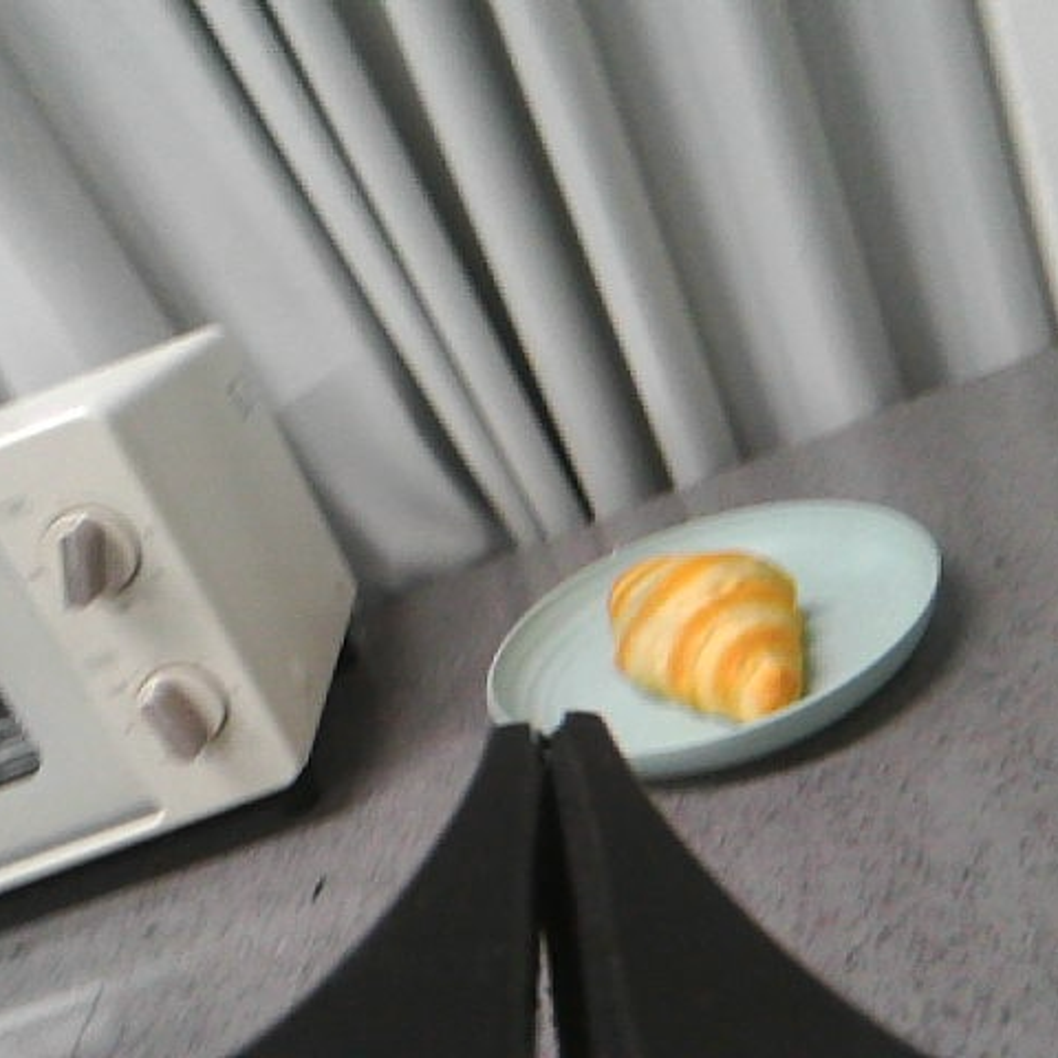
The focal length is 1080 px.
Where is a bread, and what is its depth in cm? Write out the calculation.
Position in the image: (710, 633)
Endpoints: (613, 637), (805, 637)
Size in pixels = 805 - 613 = 192 px
Real size ≈ 8.2 cm
Depth = focal length · real size / size in pixels = 1080 · 8.2 / 192 = 46.1 cm
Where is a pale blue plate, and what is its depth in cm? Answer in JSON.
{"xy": [873, 578], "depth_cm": 48.0}
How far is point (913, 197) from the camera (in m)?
0.687
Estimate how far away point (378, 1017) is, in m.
0.064
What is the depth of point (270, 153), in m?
0.669
